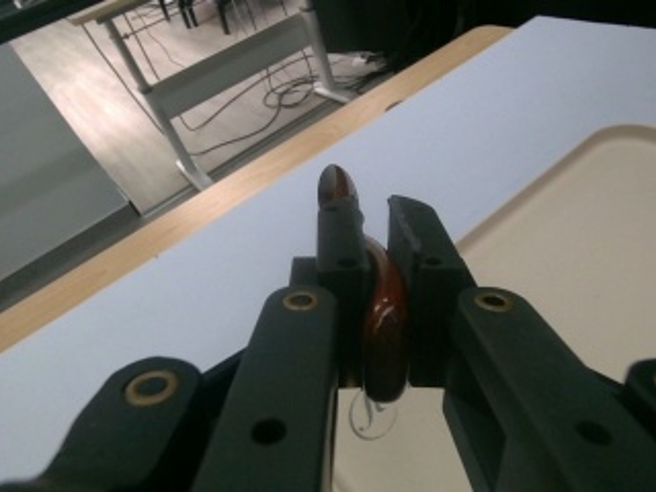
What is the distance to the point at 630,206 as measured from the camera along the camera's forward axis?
1.071ft

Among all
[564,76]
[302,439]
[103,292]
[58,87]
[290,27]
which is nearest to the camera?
[302,439]

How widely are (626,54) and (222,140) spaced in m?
1.965

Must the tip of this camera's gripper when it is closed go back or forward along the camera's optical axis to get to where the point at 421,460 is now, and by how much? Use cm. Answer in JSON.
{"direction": "forward", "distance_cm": 13.3}

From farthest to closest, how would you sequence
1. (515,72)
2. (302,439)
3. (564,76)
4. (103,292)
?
(515,72) → (564,76) → (103,292) → (302,439)

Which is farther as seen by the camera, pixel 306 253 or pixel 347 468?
pixel 306 253

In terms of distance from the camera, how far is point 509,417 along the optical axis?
2.29 inches

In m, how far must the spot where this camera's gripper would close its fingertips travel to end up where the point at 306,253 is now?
0.285

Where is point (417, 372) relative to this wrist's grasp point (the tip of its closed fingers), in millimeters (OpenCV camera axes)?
(10, 30, -17)

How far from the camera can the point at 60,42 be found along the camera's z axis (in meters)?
4.680

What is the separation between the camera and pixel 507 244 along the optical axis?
13.01 inches

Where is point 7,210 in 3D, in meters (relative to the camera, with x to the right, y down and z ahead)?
(-1.107, -0.124, 1.562)

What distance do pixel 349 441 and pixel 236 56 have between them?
1852 mm

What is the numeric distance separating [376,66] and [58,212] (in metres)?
1.603

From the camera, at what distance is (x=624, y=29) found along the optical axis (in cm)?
52.6

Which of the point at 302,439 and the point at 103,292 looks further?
the point at 103,292

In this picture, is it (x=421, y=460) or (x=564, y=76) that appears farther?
(x=564, y=76)

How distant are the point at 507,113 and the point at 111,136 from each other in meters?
2.631

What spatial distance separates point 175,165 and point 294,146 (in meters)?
1.724

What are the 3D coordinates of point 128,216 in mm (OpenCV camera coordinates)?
(-808, -120, 1826)

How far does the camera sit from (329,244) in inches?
3.67

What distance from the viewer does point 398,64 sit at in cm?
206.1

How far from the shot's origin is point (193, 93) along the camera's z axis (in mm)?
1807

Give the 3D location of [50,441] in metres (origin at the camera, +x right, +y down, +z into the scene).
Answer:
(-0.197, 0.140, 0.321)

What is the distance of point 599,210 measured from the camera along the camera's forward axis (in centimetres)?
33.1

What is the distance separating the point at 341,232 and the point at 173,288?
342 mm

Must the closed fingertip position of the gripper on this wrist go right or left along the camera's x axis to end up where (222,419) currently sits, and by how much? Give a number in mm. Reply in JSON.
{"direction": "left", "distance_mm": 21}
